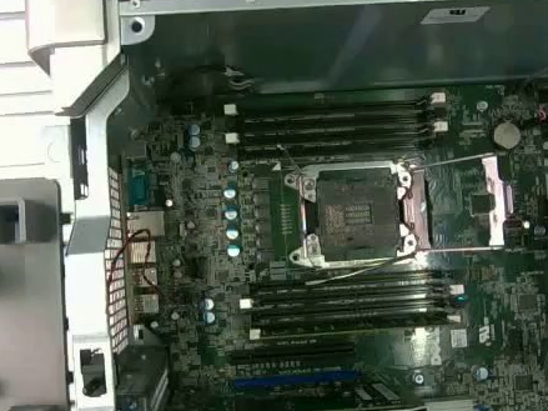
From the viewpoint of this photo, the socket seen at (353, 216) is 36.4 centimetres away.
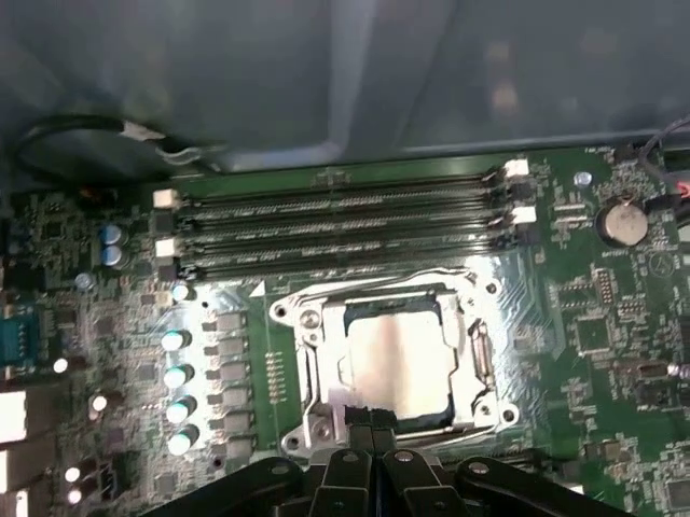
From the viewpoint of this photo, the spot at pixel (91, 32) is 10.2 centimetres away.
